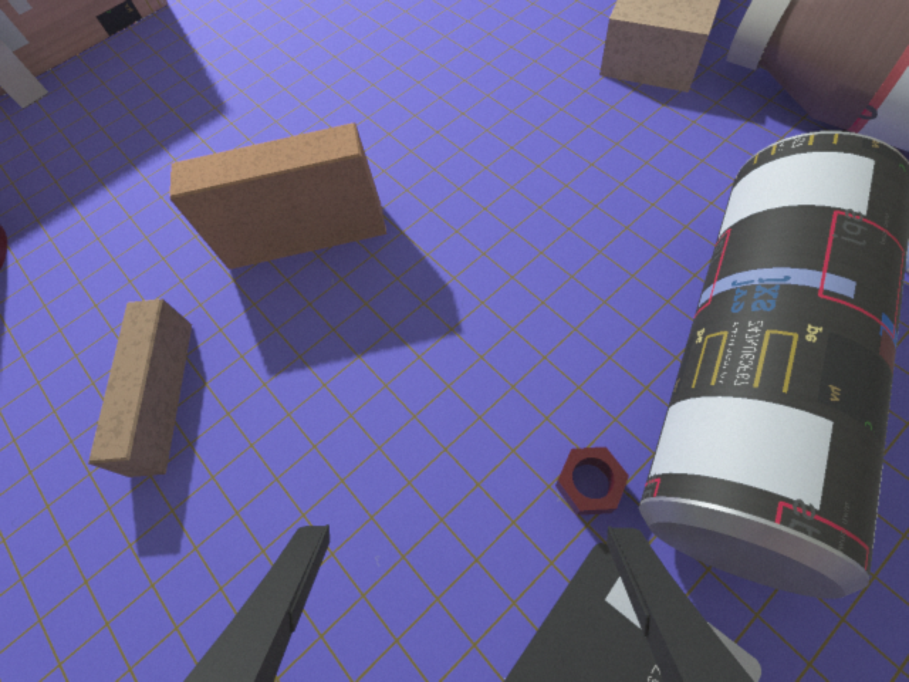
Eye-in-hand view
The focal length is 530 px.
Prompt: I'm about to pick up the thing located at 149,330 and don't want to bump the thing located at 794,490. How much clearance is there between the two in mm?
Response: 158

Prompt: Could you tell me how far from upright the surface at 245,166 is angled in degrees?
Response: 90

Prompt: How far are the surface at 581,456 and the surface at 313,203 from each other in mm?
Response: 135

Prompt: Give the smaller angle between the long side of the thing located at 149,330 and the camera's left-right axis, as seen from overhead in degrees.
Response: 86

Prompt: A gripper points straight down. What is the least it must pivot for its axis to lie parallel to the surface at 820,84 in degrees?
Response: 1

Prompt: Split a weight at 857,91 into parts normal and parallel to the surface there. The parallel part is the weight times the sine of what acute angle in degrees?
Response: 82

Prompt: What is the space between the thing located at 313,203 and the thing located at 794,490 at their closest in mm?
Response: 124

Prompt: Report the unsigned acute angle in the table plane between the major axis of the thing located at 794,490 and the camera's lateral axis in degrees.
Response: 66

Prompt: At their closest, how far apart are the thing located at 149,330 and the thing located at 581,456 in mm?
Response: 137

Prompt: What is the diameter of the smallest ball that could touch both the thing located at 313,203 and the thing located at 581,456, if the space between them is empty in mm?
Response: 118

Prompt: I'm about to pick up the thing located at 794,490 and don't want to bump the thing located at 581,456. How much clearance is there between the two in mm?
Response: 7

